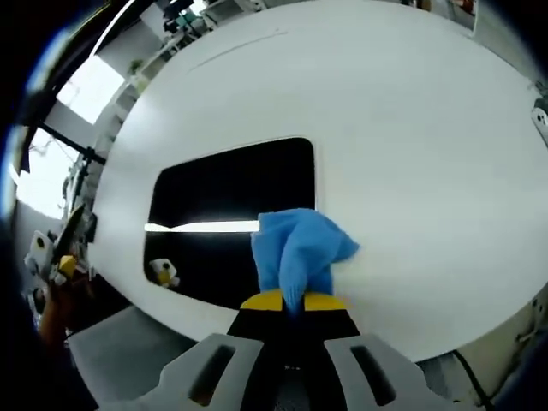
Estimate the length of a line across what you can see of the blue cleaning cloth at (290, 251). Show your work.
True size ~ 6.2 cm
Edges: (259, 228), (332, 283)
Size in the image = sqrt((332 - 259)**2 + (283 - 228)**2) = 91 px
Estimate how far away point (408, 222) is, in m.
0.12
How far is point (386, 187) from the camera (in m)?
0.13
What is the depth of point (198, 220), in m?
0.17
